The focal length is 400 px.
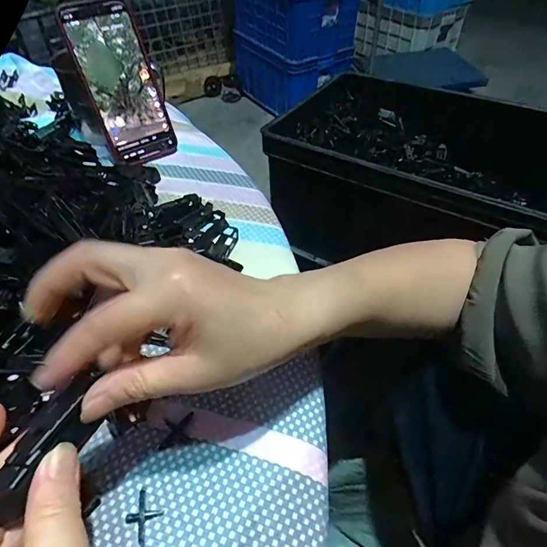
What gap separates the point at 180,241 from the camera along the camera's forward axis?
0.36 metres

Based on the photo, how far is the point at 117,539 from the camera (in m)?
0.22

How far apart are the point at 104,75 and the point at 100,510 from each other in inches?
16.11

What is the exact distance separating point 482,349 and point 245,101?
2.44 meters

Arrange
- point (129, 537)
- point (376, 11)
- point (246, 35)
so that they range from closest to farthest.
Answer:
1. point (129, 537)
2. point (246, 35)
3. point (376, 11)

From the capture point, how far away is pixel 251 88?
243.1cm

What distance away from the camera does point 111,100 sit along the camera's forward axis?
0.44m

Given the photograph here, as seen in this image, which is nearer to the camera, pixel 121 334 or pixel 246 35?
pixel 121 334

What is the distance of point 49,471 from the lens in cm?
16.5

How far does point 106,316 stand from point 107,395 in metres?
0.04

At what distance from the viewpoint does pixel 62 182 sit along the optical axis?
36.4 centimetres

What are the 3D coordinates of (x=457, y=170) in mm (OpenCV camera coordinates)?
(460, -258, 1015)

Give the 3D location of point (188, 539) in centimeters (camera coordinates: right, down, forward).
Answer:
(-4.6, 14.4, 21.9)

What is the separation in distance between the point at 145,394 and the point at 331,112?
3.077 feet

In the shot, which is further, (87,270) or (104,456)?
(104,456)

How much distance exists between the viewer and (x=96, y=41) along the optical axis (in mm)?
418

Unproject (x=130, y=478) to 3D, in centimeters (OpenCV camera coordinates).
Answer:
(-8.5, 12.2, 24.0)

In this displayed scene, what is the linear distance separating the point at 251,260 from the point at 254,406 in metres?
0.16

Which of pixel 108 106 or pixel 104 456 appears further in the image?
pixel 108 106

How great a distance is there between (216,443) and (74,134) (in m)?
0.44

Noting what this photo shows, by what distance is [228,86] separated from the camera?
97.08 inches

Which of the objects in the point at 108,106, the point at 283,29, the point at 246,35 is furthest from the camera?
the point at 246,35

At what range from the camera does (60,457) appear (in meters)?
0.17
